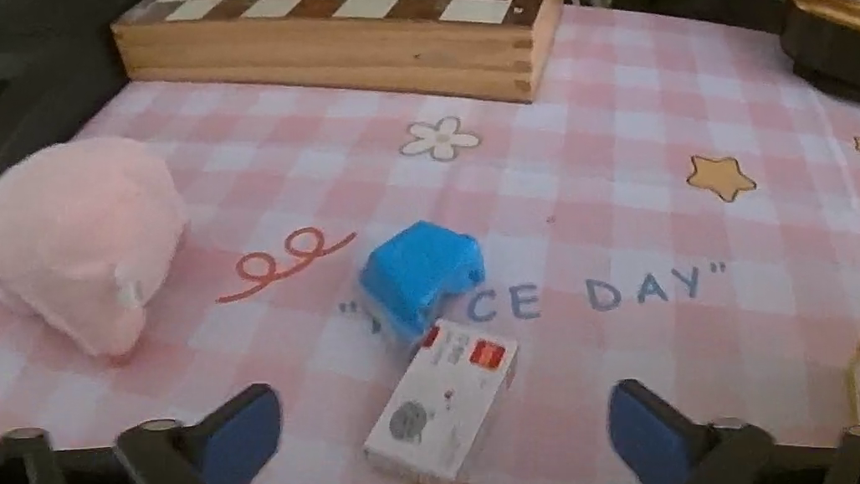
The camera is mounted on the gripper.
Turning the picture 90 degrees anticlockwise into portrait, which half would hold the pink plush toy, the top or bottom? bottom
Suppose the blue block near [420, 276] slid a tiny bit left within the picture. Would its on-screen distance from the pink plush toy grow? no
